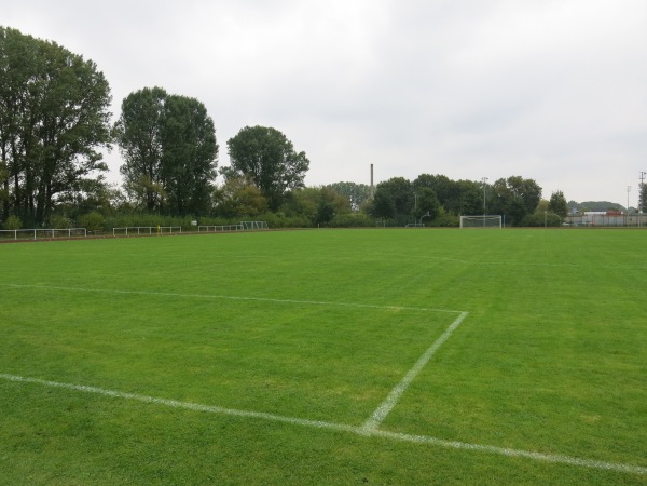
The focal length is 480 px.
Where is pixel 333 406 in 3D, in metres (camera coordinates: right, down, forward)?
(0.09, 1.47, 4.34)

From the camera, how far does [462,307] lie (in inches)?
353

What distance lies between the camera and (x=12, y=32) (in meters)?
42.5

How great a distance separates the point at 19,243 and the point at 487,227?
209ft

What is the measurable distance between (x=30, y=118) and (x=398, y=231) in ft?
133

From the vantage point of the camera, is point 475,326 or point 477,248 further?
point 477,248

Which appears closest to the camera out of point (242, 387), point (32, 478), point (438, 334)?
point (32, 478)

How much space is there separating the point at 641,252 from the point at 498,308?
16643 millimetres

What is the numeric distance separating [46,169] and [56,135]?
3508 millimetres

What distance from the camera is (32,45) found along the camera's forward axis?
43.4 meters

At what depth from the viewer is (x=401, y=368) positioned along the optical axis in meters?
5.38

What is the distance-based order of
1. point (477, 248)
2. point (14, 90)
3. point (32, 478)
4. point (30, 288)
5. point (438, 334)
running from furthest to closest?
1. point (14, 90)
2. point (477, 248)
3. point (30, 288)
4. point (438, 334)
5. point (32, 478)

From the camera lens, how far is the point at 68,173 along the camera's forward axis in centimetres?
4822

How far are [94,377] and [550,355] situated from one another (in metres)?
5.27

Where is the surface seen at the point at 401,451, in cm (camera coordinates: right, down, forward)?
(57, 153, 353)

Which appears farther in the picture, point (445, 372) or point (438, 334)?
point (438, 334)

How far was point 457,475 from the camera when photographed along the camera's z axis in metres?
3.22

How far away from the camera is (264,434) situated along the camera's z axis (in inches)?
150

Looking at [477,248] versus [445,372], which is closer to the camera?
[445,372]

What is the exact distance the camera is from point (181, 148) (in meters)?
62.2

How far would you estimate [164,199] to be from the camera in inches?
2453

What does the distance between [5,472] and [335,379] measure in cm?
290

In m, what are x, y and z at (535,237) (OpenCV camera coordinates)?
(17.01, -0.48, 38.62)
